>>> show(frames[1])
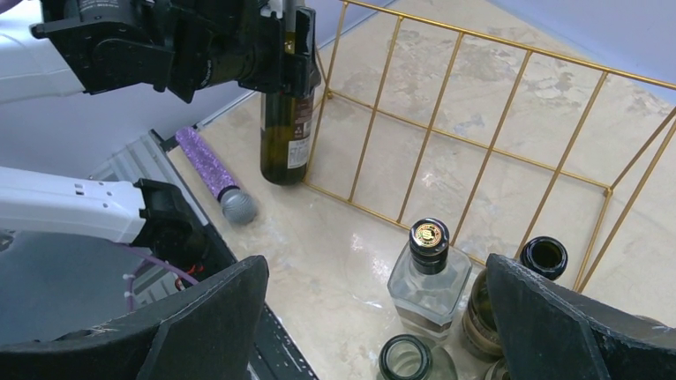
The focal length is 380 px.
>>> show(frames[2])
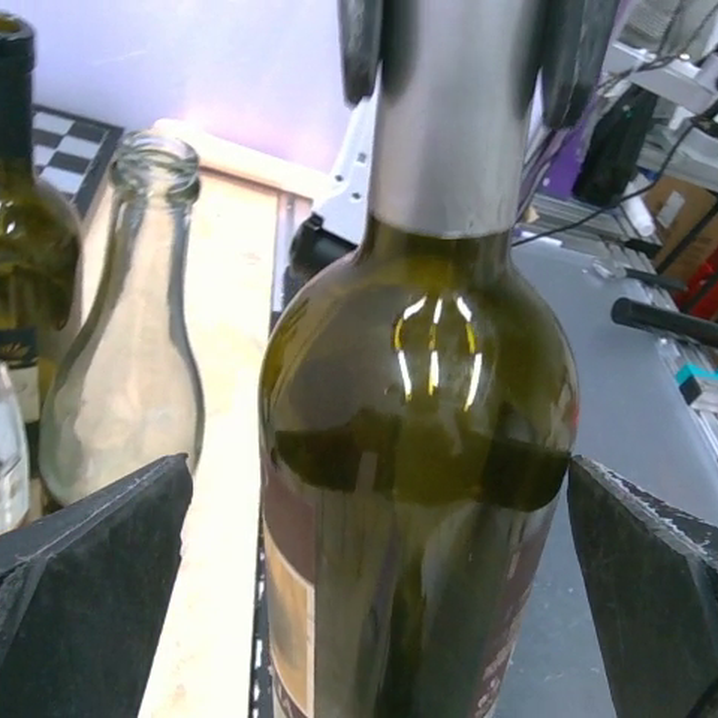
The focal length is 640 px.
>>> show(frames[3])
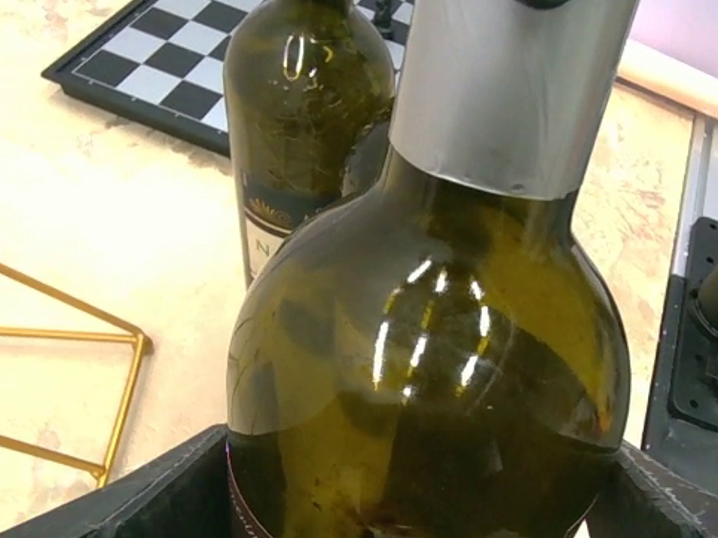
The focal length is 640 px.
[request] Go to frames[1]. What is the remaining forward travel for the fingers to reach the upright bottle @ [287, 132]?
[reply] 381 mm
